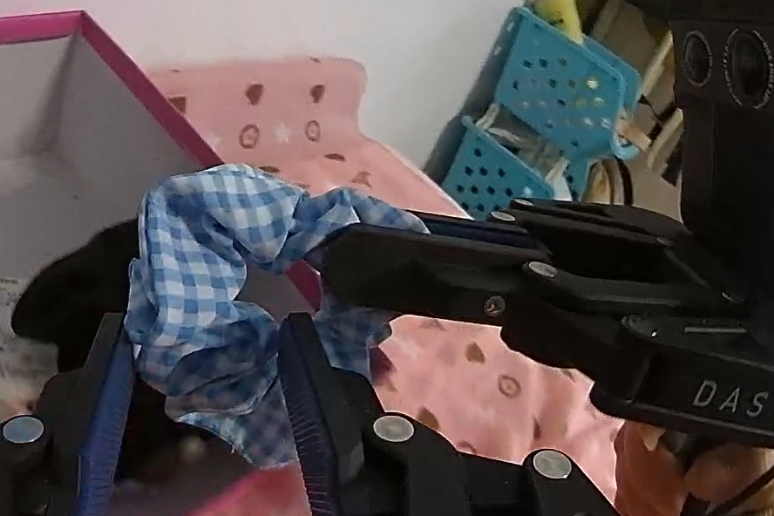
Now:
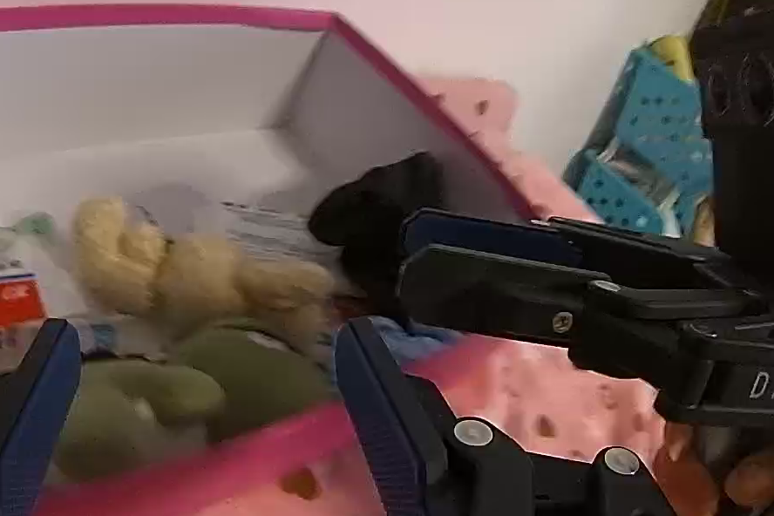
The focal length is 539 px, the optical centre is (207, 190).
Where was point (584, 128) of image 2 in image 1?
[457, 94]
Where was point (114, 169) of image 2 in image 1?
out of view
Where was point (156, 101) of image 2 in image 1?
out of view
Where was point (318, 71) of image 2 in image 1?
[72, 82]
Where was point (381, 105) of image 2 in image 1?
[134, 130]
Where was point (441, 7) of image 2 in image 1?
out of view
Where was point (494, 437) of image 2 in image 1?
on the gripper
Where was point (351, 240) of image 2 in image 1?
[61, 339]
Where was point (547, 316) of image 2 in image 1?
on the gripper
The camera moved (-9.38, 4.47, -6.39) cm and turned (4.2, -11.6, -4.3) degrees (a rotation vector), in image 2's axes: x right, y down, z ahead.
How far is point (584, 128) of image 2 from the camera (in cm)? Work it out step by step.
Same point in image 1: (457, 94)
Lens distortion: too large to triangulate
Depth by eye ≈ 77.2 cm
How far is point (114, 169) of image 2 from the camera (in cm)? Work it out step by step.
Same point in image 1: out of view, so can't triangulate
Depth by eye ≈ 34.5 cm
